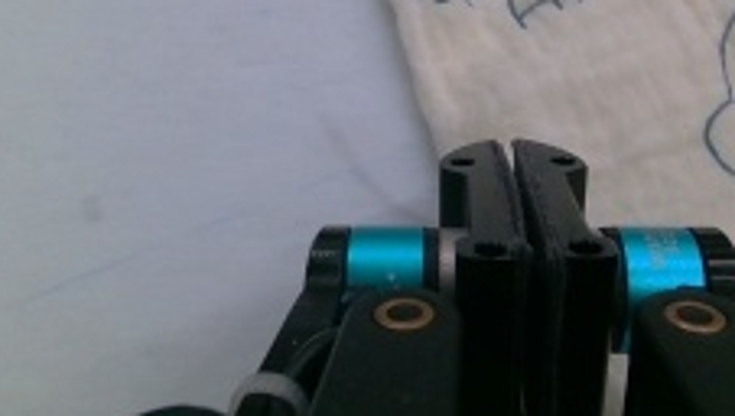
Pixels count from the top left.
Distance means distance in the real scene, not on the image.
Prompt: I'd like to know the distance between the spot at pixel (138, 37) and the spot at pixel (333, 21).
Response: around 3.9 cm

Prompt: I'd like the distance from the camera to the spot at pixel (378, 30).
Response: around 13.8 cm

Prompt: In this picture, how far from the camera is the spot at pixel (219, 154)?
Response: around 12.6 cm

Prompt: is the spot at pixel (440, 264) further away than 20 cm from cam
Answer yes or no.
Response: no

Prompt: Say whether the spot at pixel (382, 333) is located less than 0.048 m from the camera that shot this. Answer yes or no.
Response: no

